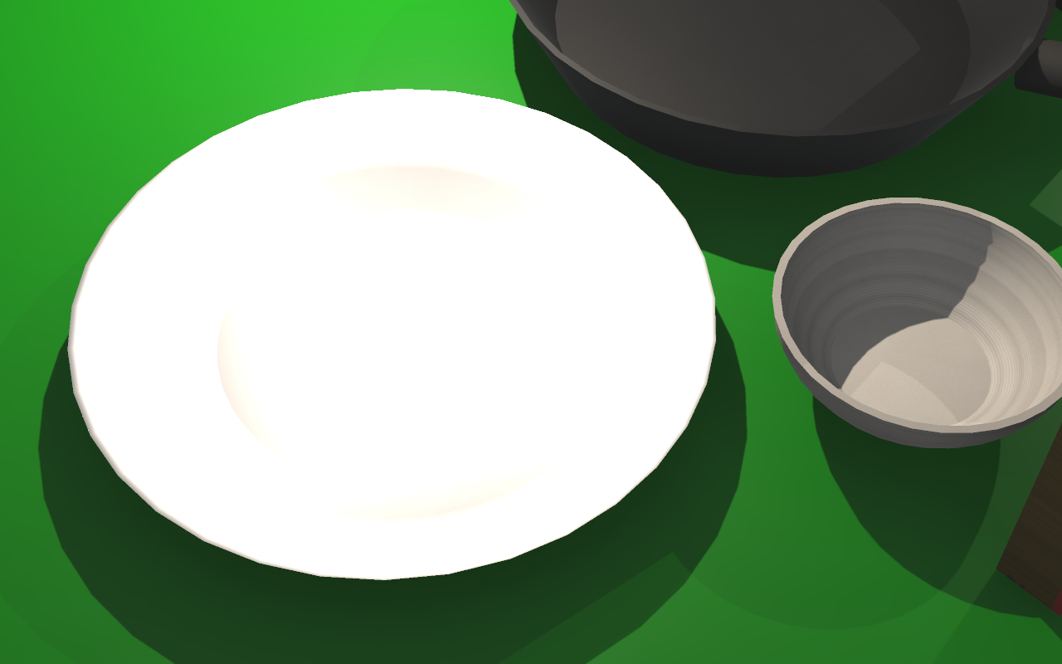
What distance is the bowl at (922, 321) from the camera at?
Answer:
23.2 inches.
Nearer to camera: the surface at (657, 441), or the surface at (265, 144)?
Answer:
The surface at (657, 441).
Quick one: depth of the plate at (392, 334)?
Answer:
22.9 inches.
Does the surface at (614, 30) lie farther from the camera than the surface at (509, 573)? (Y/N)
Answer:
Y.
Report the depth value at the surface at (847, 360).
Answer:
22.7 inches.
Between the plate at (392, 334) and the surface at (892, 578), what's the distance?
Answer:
7.9 inches.
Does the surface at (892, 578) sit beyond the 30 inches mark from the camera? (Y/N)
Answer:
N.
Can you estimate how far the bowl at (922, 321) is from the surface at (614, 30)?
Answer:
8.0 inches.
